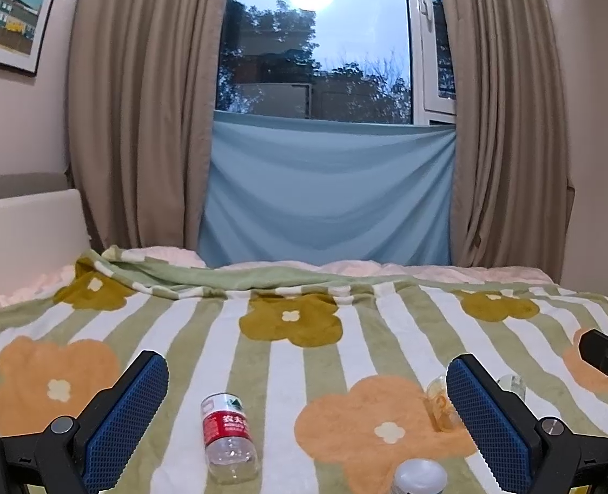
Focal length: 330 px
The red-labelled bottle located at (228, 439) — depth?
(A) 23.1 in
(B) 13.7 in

B

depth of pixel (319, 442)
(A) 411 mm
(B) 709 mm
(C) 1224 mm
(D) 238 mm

A

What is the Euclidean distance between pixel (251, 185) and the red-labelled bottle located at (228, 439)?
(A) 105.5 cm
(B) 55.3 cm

A

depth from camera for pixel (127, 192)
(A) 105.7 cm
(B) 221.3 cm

A

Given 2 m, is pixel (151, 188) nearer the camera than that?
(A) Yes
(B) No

A

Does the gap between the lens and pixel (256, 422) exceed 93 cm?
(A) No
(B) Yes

A

